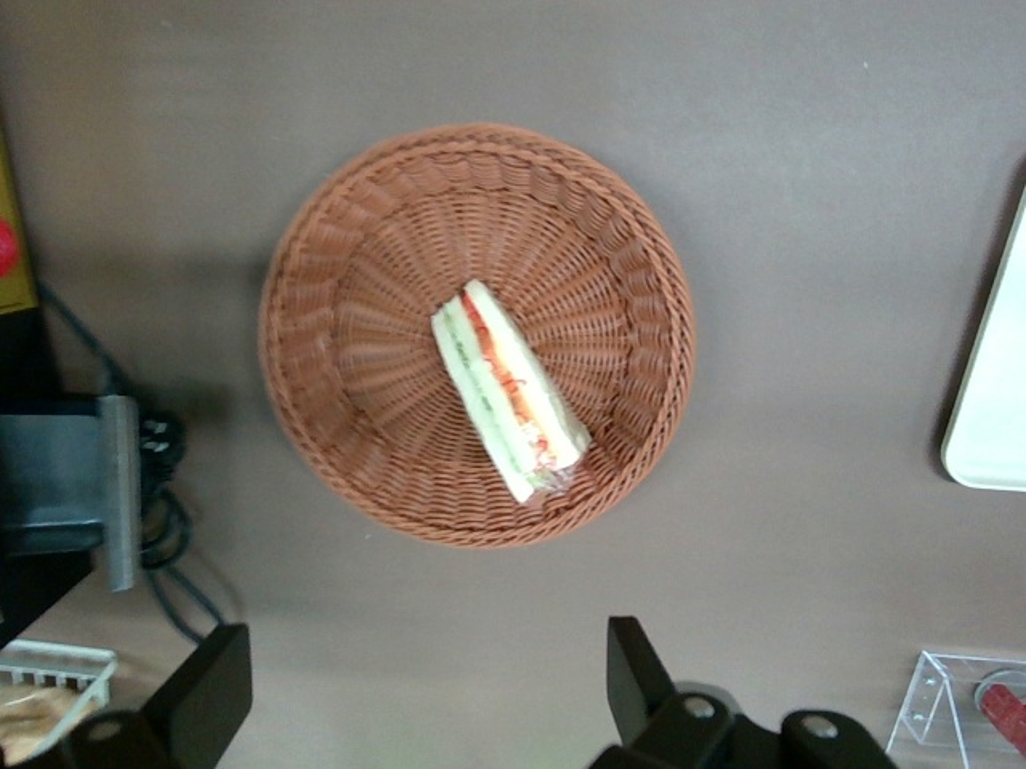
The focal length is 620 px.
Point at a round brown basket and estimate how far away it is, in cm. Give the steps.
Position in the image: (443, 207)
Edge pixels: (260, 336), (693, 336)
Apparent size = 693 - 260 = 433 px
Real size ≈ 28.8 cm
Distance from the camera = focal length · real size / apparent size = 620 · 28.8 / 433 = 41.2 cm
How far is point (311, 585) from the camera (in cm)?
54.7
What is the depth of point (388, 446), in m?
0.49
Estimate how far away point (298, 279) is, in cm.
41.7
